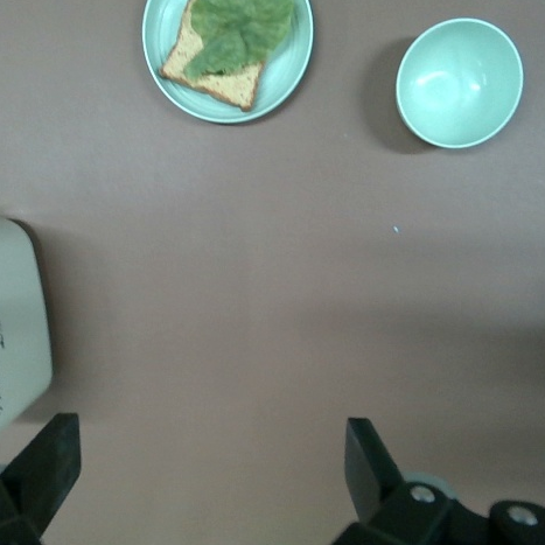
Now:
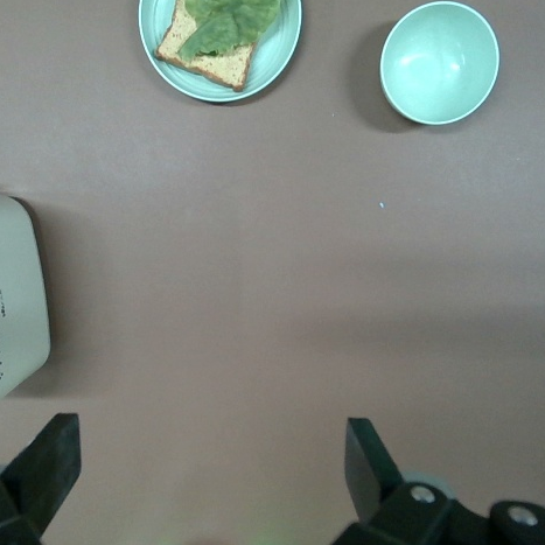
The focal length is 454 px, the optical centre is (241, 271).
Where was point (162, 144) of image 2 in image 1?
[167, 165]
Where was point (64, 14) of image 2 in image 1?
[66, 31]
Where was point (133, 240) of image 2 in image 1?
[137, 265]
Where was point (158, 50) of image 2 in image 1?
[162, 69]
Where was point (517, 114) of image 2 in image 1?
[540, 135]
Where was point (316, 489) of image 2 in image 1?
[325, 520]
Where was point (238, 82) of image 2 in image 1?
[246, 102]
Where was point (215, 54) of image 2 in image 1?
[222, 73]
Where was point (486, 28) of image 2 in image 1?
[509, 46]
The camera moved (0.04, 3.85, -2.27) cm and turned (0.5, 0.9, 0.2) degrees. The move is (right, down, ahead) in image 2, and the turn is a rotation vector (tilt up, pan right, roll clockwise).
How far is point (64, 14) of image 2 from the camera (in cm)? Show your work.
Match in image 1: (66, 31)
Lens distortion: small
Corrected for the turn = (66, 31) rotated by (-0.5, -0.9, -0.2) degrees = (58, 35)
Parallax in y = 35 - 14 = 21 px
Pixels from centre = 35 - 271 = -236 px
Depth = (focal length * move down - pixels from centre * move ahead) / parallax = (454 * 3.85 - (-236) * (-2.27)) / 21 = (1747.9 - 535.72) / 21 = 1212.18 / 21 = 57.7 cm
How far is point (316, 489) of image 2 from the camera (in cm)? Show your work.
Match in image 1: (325, 520)
Lens distortion: small
Corrected for the turn = (325, 520) rotated by (-0.5, -0.9, -0.2) degrees = (319, 524)
Parallax in y = 524 - 489 = 35 px
Pixels from centre = 524 - 271 = 253 px
Depth = (focal length * move down - pixels from centre * move ahead) / parallax = (454 * 3.85 - 253 * (-2.27)) / 35 = (1747.9 - (-574.31)) / 35 = 2322.21 / 35 = 66.3 cm
